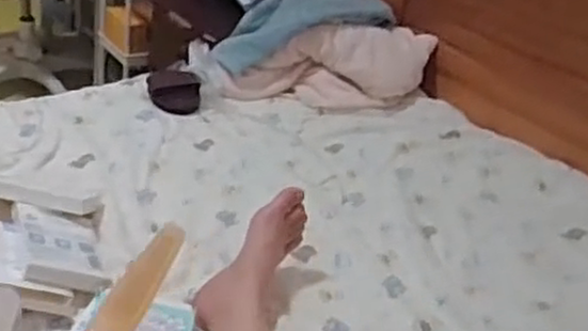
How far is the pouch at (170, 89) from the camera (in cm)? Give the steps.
Edges: (147, 90), (200, 90)
Real span: about 10.0 cm
Span in the image = 200 - 147 = 53 px
Focal length: about 790 px
Distance = focal length * real span / span in the image = 790 * 10.0 / 53 = 149.1 cm
